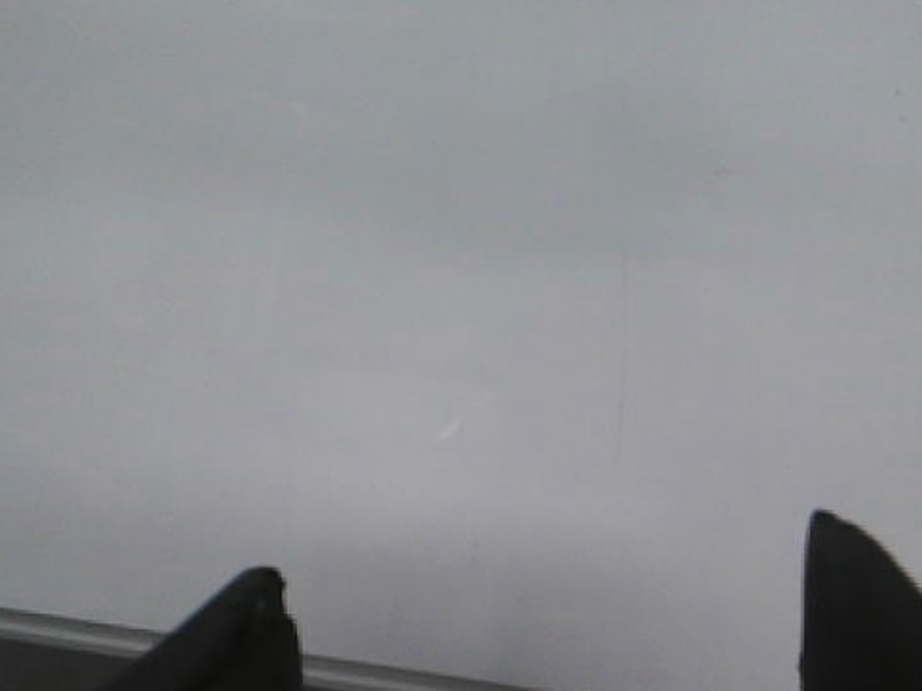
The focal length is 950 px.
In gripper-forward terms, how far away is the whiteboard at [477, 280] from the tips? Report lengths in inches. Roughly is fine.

approx. 8 in

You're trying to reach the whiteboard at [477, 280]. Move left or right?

left

